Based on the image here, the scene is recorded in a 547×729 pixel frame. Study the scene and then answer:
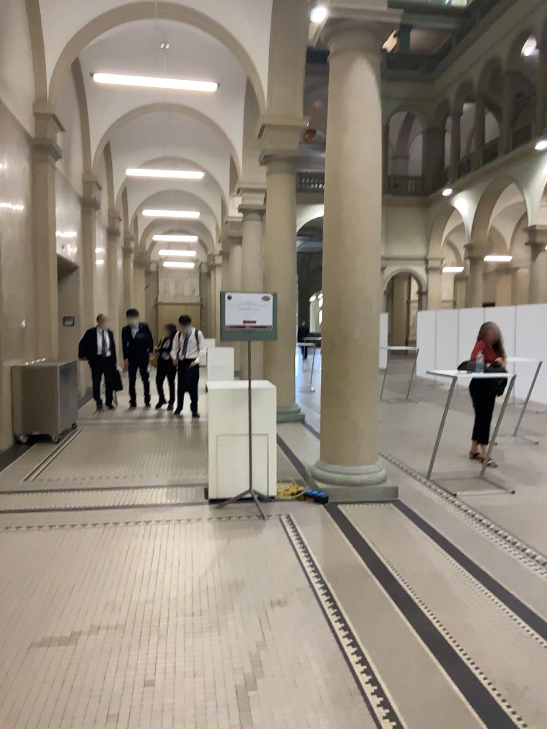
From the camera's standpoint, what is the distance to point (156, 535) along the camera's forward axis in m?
4.43

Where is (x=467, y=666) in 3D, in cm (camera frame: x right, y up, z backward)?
(88, -140, -274)

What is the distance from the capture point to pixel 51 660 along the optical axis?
276 centimetres

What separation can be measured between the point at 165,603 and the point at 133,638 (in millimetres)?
371

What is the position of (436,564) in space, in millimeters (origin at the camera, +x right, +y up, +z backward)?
(1057, -1341, -3918)

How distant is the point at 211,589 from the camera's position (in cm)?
351

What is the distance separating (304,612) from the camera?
3252 mm

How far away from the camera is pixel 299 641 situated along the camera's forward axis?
2.95 meters

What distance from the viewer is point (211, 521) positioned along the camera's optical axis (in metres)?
4.83

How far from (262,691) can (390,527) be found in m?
2.34

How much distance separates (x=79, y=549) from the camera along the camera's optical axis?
409cm

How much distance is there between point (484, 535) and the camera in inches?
176

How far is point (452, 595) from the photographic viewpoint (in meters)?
3.44

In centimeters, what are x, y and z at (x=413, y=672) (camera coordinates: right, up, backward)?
(63, -141, -270)
